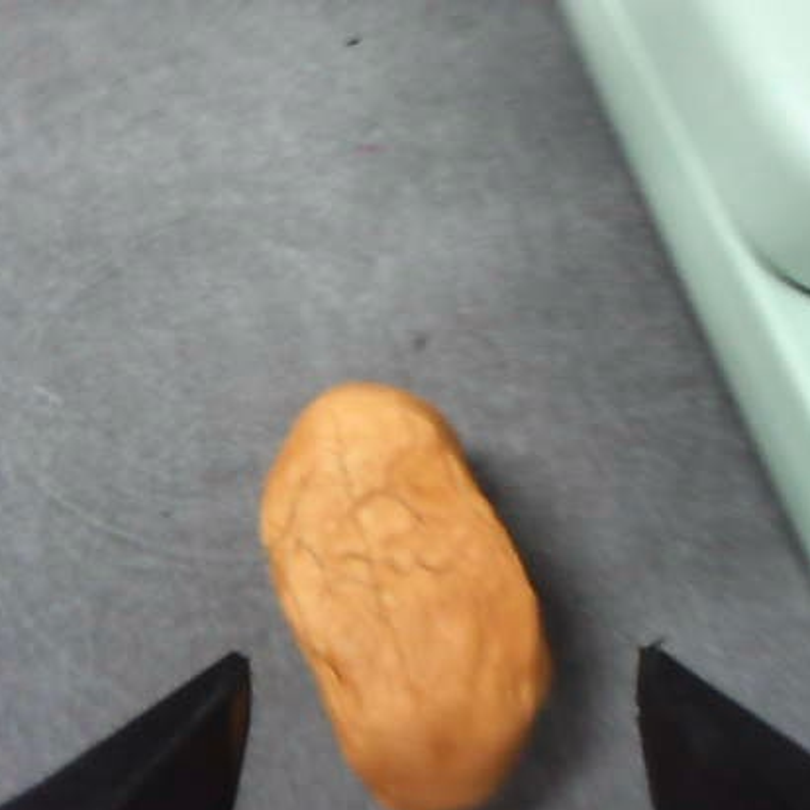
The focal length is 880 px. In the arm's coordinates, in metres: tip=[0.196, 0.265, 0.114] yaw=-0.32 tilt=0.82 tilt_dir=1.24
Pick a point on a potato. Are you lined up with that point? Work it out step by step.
Potato: at (410, 607)
Spot straight below the gripper: (441, 733)
Error right in the image ≈ -0.007 m
Error up in the image ≈ 0.023 m
Image right, in the arm's axes = (cos(yaw), sin(yaw)) = (cos(-0.32), sin(-0.32)) = (0.949, -0.315)
Image up, in the arm's axes = (-sin(yaw), cos(yaw)) = (0.315, 0.949)
Move = error right · image right + error up · image up = -0.007 · (0.949, -0.315) + 0.023 · (0.315, 0.949) = (0.001, 0.024) m
Goal = tip + move = (0.196, 0.265) + (0.001, 0.024) = (0.197, 0.289) m
Distance to move = √(0.001² + 0.024²) = 0.024 m
Lined up (within 0.02 m)? 0.024 ≥ 0.02, so no
